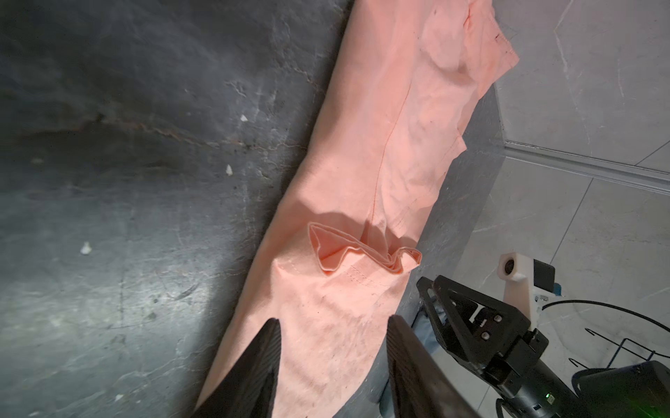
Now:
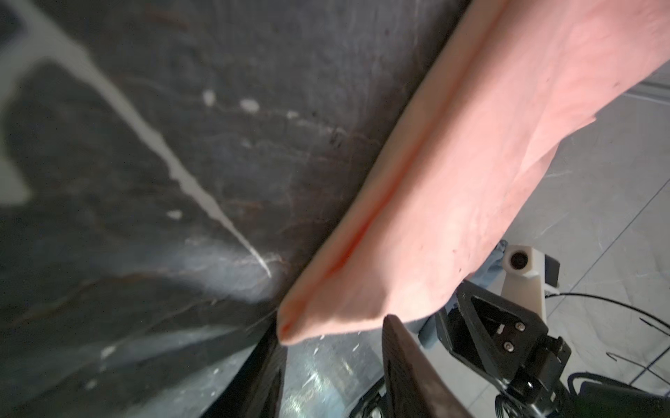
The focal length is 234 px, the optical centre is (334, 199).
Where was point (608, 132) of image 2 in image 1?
[518, 192]
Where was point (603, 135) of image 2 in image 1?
[515, 194]
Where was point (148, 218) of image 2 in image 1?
out of view
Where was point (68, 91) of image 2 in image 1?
out of view
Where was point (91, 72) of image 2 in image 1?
out of view
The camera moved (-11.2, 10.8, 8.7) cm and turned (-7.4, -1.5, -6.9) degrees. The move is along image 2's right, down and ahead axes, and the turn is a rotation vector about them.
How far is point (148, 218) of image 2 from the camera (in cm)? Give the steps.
In image 1: out of view, so can't triangulate
Depth: about 4.4 cm
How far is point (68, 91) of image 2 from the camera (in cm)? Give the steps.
In image 1: out of view, so can't triangulate
Depth: about 3.0 cm
